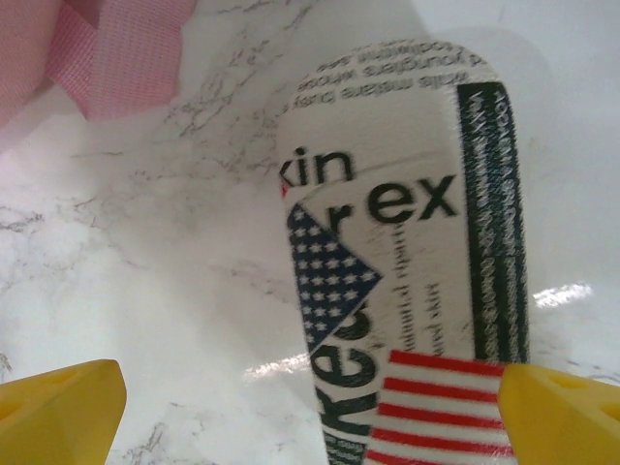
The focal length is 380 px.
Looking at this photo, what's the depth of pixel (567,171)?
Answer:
approximately 0.109 metres
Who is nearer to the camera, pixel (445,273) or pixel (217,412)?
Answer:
pixel (445,273)
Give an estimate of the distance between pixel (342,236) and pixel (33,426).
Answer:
approximately 0.070 metres
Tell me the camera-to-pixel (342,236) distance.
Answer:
approximately 0.092 metres
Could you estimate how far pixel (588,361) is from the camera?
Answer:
approximately 0.119 metres
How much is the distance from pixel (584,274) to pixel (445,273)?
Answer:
approximately 0.056 metres
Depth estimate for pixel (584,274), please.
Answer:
approximately 0.114 metres
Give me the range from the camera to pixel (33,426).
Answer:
approximately 0.066 metres
